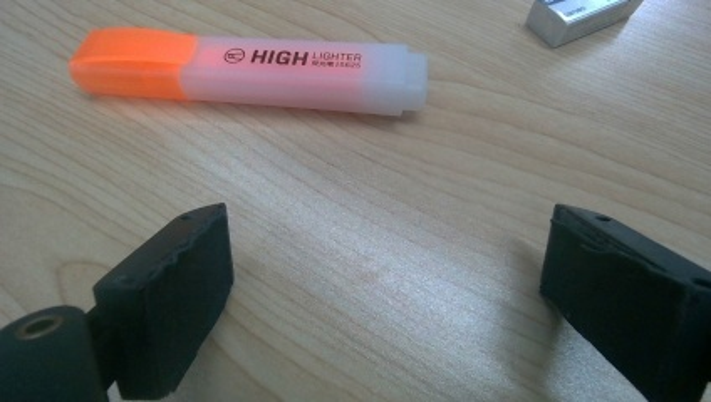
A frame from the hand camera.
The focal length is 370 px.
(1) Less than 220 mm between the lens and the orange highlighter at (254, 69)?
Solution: Yes
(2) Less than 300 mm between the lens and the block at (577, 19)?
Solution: Yes
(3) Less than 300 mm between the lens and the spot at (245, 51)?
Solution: Yes
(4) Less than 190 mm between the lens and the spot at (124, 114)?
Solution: Yes
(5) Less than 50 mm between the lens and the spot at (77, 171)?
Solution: No
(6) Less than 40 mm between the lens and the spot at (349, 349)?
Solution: No
